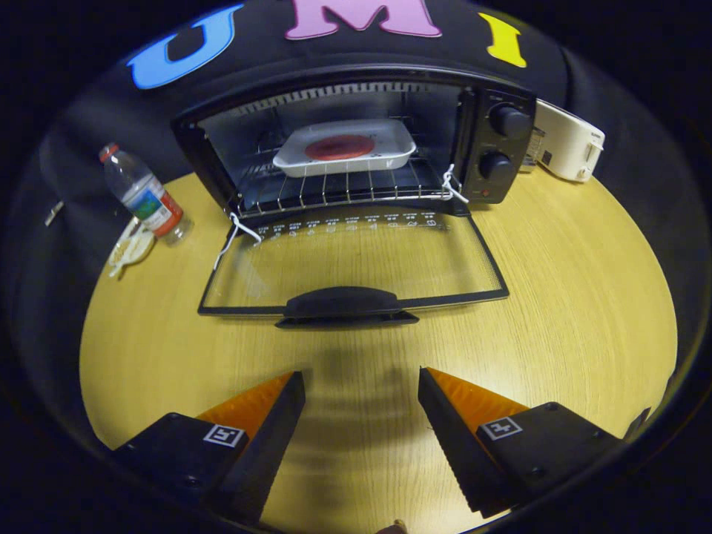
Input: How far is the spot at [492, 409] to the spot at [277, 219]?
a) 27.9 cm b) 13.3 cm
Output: a) 27.9 cm
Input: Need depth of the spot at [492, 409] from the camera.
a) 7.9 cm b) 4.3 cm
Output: a) 7.9 cm
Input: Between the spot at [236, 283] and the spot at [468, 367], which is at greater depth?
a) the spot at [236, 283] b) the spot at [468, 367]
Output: a) the spot at [236, 283]
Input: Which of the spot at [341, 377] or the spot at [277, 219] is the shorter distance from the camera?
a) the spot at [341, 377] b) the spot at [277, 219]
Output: a) the spot at [341, 377]
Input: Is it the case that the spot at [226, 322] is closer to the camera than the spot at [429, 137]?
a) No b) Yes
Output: b) Yes
